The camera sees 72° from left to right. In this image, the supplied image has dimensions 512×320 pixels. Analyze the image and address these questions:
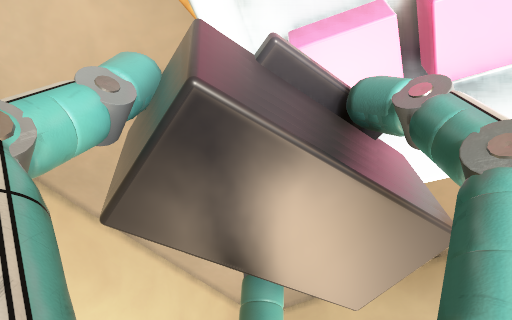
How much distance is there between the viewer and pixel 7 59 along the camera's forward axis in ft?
3.526

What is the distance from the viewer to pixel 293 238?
109 millimetres

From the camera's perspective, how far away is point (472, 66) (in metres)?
0.213

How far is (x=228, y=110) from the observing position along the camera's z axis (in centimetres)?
8.0

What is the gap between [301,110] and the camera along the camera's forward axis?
106mm

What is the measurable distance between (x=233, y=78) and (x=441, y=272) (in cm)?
189.7

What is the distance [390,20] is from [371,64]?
0.027 meters

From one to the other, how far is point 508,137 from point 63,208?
1.643 meters

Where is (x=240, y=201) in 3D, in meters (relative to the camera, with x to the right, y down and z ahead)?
(-0.004, 0.011, 0.097)

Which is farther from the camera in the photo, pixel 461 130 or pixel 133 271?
pixel 133 271

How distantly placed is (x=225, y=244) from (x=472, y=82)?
23.8 cm

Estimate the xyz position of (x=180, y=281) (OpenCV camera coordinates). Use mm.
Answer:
(-386, 621, 1798)

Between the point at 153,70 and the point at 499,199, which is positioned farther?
the point at 153,70

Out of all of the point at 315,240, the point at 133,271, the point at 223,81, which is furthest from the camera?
the point at 133,271

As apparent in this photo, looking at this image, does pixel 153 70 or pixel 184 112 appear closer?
pixel 184 112

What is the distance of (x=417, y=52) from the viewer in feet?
0.808

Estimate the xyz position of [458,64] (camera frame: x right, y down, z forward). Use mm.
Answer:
(122, -58, 212)

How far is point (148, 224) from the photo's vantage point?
9.8 centimetres

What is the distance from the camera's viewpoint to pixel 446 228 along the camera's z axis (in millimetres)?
114

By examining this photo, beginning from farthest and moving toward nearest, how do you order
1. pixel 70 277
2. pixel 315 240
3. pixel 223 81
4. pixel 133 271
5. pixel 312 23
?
1. pixel 133 271
2. pixel 70 277
3. pixel 312 23
4. pixel 315 240
5. pixel 223 81

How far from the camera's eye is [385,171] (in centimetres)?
11.5

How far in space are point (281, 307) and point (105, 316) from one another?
150.4 cm

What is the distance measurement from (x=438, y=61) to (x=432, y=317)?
1.709 meters
